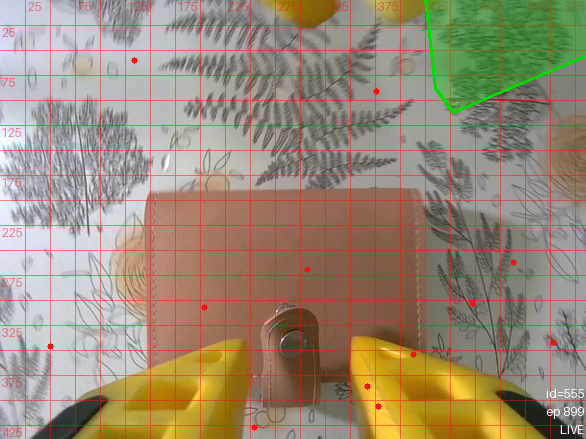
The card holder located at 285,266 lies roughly 1.6in from the fingertips.
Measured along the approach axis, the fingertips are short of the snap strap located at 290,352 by 0.7in.
